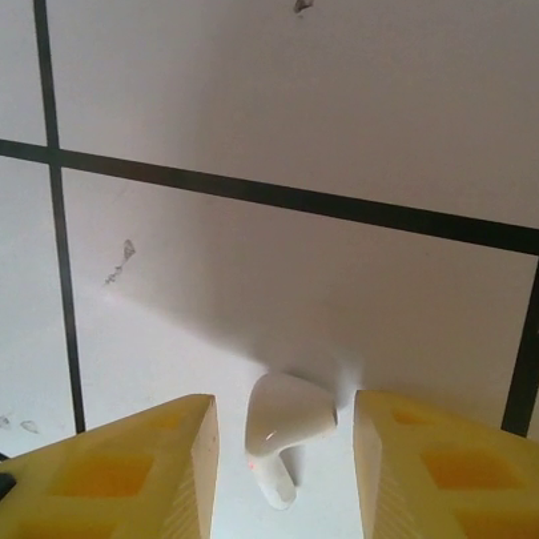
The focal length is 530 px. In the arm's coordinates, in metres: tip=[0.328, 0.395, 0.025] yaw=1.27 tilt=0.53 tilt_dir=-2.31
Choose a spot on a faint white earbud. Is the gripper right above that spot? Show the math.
Faint white earbud: at (290, 411)
Where the gripper would land: (287, 416)
Offset right in the image ≈ 0.000 m
Offset up in the image ≈ 0.000 m
Image right, in the arm's axes = (cos(yaw), sin(yaw)) = (cos(1.27), sin(1.27)) = (0.296, 0.955)
Image up, in the arm's axes = (-sin(yaw), cos(yaw)) = (-0.955, 0.296)
Move = offset right × image right + offset up × image up = 0.000 × (0.296, 0.955) + 0.000 × (-0.955, 0.296) = (0.000, 0.000) m
New position = tip + move = (0.328, 0.395) + (0.000, 0.000) = (0.328, 0.395) m
Distance to move = √(0.000² + 0.000²) = 0.000 m
Lined up (within 0.02 m)? 0.000 < 0.02, so yes
